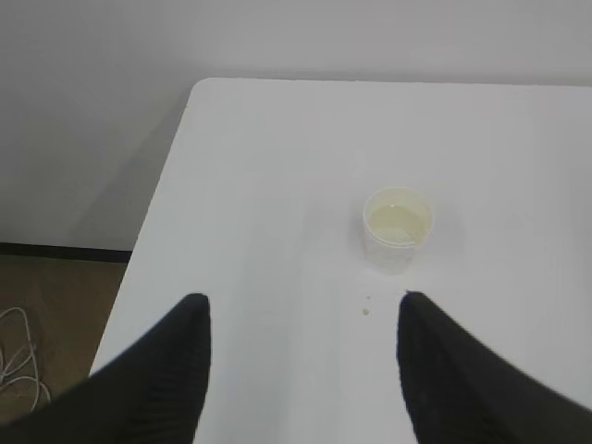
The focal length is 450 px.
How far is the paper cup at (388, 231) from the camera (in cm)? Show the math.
Physical size ≈ 9.2 cm
Opposite edges: (369, 260), (415, 192)
Size in pixels = √((415 - 369)² + (260 - 192)²) = 82 px
Distance from the camera = focal length × physical size / size in pixels = 450 × 9.2 / 82 = 50.5 cm
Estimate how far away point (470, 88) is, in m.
0.69
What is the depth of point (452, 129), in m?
0.65
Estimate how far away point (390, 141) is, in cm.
64.6
